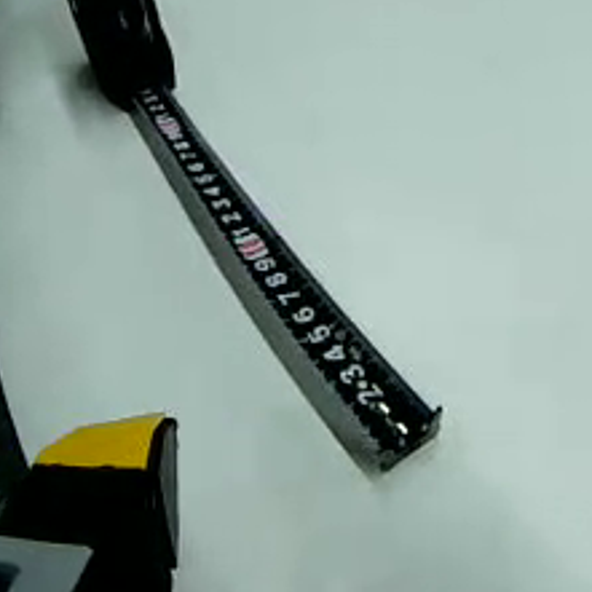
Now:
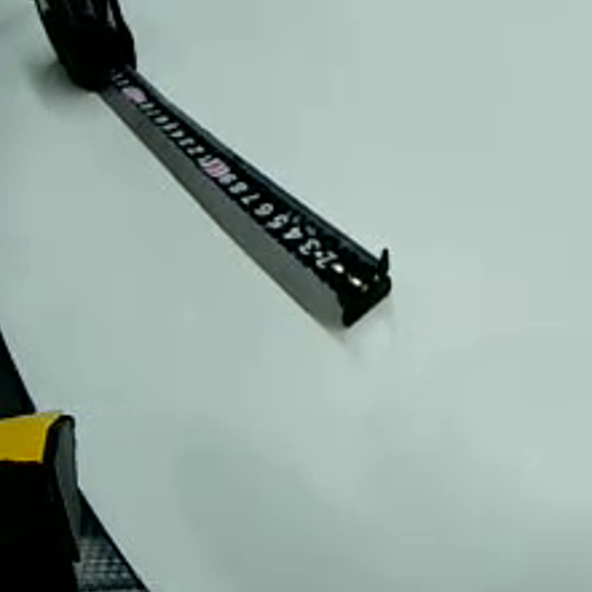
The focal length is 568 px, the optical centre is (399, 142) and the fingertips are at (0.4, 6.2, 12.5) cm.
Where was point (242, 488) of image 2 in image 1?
out of view
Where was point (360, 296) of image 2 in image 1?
[402, 443]
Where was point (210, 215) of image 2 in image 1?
[240, 301]
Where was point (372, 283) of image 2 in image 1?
[419, 432]
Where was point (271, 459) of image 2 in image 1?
out of view
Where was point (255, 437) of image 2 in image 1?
[273, 572]
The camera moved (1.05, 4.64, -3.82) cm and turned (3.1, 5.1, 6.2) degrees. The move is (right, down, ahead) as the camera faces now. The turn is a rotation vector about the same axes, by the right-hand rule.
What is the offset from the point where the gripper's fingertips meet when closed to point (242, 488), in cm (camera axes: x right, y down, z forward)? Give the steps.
Match in image 1: out of view, so can't triangulate
Depth ≈ 15.1 cm
Right of the camera ≈ -5.0 cm
Down from the camera ≈ 11.0 cm
From the fingertips = (right, down, depth) − fingertips = (-5.0, 11.0, 15.1) − (0.4, 6.2, 12.5) = (-5.4, 4.8, 2.6) cm
Is that point where the fingertips would close? no
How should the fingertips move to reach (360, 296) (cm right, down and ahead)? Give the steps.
Match in image 1: (402, 443)
Lens distortion: too large to triangulate
Depth ≈ 20.0 cm
Right of the camera ≈ -1.4 cm
Down from the camera ≈ 5.6 cm
From the fingertips = (right, down, depth) − fingertips = (-1.4, 5.6, 20.0) − (0.4, 6.2, 12.5) = (-1.8, -0.6, 7.5) cm
Is that point where the fingertips would close? no
